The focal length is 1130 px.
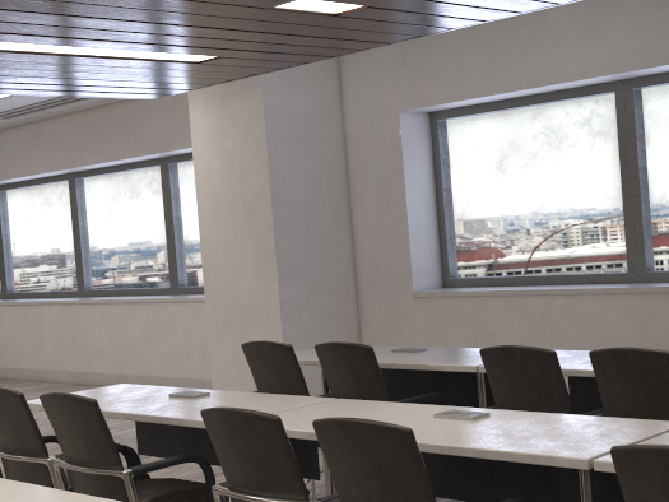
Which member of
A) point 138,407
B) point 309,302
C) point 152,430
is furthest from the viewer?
point 309,302

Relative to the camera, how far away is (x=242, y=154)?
8.87 m

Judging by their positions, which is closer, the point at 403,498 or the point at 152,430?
the point at 403,498

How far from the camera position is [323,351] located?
5405 millimetres

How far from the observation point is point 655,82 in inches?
304

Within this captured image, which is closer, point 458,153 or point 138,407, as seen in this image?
point 138,407

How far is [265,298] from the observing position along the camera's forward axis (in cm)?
880

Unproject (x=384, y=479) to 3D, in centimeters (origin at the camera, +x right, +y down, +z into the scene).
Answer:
(14, 64, 316)

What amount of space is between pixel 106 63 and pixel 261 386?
195 centimetres

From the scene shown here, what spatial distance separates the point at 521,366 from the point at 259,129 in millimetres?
4544

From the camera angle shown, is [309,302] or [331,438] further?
[309,302]

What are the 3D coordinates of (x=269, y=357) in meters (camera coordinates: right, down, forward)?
(-0.33, 0.53, 5.66)

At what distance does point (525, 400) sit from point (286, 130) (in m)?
4.59

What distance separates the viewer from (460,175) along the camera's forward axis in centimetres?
902

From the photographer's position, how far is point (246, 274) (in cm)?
893

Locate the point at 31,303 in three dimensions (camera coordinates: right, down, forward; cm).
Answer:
(-348, 61, 1290)

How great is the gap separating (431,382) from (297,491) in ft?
9.03

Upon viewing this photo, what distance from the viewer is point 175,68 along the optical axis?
650cm

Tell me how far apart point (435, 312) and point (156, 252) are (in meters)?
4.15

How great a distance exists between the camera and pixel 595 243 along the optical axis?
8207 millimetres

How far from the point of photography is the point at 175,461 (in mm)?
4279

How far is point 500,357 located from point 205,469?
128 cm

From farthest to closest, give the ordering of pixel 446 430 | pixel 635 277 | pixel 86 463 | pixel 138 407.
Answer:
1. pixel 635 277
2. pixel 138 407
3. pixel 86 463
4. pixel 446 430
